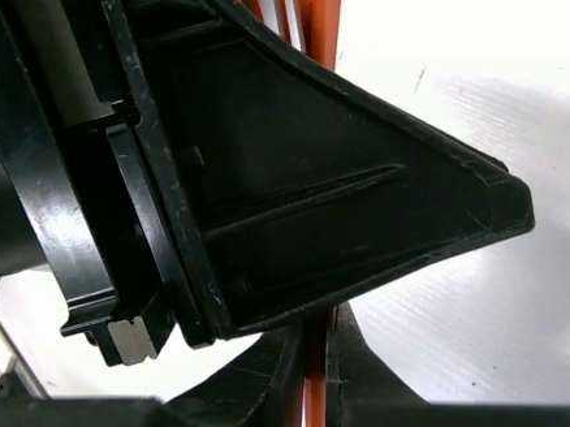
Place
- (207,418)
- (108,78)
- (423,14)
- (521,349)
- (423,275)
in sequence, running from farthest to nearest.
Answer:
(423,14)
(423,275)
(521,349)
(108,78)
(207,418)

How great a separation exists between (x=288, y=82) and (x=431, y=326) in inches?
7.82

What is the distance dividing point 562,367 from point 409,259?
0.161 meters

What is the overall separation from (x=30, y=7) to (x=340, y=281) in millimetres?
80

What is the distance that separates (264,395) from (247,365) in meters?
0.015

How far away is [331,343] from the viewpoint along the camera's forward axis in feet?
0.350

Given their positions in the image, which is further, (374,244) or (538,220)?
(538,220)

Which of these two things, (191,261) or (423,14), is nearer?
(191,261)

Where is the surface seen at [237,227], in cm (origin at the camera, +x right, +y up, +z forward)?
(-1.0, -0.3, 10.9)

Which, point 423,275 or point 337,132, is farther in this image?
point 423,275

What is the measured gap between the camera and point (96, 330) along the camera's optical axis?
9.8 centimetres

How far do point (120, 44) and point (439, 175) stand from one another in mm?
71

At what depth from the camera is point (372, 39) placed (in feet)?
1.086

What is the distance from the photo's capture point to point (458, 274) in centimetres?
26.6

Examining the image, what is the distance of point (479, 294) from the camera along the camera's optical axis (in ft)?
0.842

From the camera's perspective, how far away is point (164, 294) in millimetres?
109

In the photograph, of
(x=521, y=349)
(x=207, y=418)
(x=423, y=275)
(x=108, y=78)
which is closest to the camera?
(x=207, y=418)

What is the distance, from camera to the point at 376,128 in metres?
0.113

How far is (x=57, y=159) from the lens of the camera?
0.097 m

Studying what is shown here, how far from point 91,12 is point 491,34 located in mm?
245

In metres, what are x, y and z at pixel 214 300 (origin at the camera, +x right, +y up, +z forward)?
(-0.015, -0.018, 0.107)

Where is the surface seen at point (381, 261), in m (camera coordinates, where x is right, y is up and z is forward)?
(0.023, -0.011, 0.118)

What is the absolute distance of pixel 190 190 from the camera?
10.9 cm
